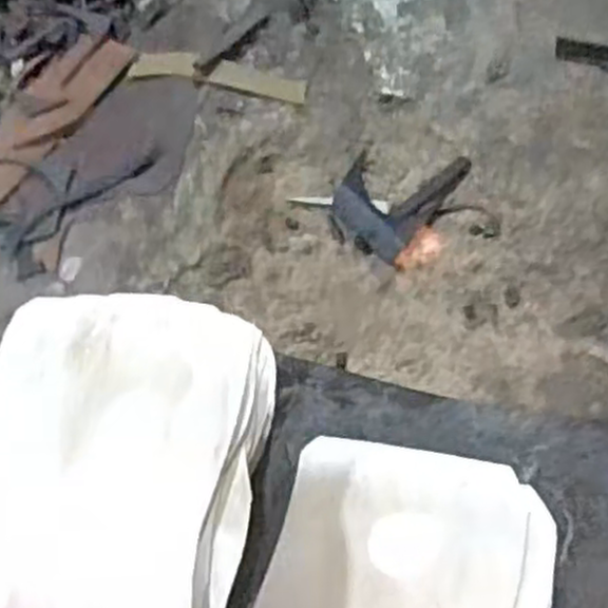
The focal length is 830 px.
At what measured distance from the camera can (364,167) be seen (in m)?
0.81

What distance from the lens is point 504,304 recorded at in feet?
2.39

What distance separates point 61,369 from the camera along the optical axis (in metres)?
0.57

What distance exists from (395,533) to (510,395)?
16.4 cm

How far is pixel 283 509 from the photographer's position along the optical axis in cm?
62.6

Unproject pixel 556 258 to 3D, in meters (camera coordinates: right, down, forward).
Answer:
(0.229, -0.041, 0.751)

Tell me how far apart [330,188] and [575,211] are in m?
0.23

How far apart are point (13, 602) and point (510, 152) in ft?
1.91

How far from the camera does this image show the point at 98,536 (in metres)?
0.51

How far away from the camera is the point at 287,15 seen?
34.77 inches

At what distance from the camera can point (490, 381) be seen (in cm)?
69.5

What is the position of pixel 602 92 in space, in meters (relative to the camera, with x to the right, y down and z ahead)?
(0.300, -0.211, 0.848)

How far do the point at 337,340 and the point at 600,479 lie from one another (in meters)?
0.24

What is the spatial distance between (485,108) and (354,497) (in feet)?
1.38

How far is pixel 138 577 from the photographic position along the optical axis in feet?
1.63

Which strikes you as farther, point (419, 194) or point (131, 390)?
point (419, 194)

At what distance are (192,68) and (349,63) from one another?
0.16 m

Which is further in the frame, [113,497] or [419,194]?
[419,194]

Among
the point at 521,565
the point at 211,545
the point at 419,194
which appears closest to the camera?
the point at 211,545

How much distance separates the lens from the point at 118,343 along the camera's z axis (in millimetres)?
584

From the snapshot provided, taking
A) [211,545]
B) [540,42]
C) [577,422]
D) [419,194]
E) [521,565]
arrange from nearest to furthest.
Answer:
[211,545] < [521,565] < [577,422] < [419,194] < [540,42]

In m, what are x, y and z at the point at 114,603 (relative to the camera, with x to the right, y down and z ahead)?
(-0.113, 0.179, 0.489)

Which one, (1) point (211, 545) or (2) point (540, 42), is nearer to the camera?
(1) point (211, 545)
